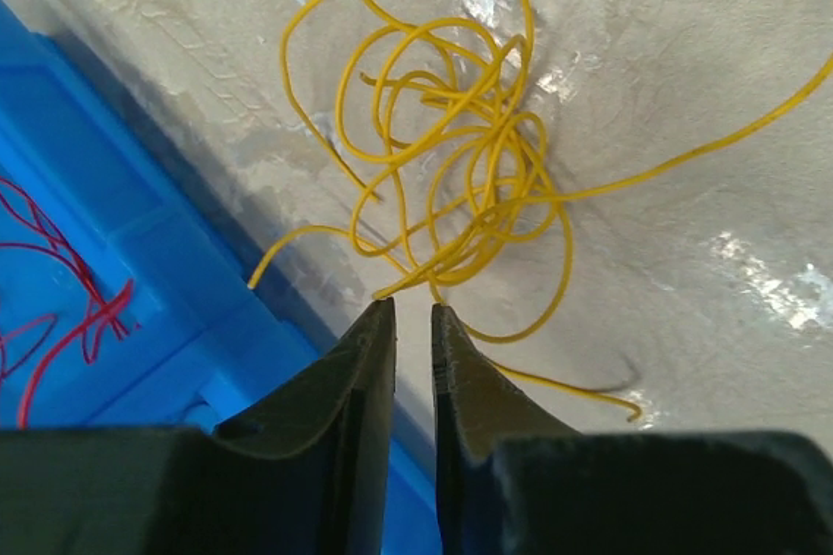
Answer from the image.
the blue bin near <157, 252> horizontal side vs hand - left
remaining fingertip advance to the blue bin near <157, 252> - 4 cm
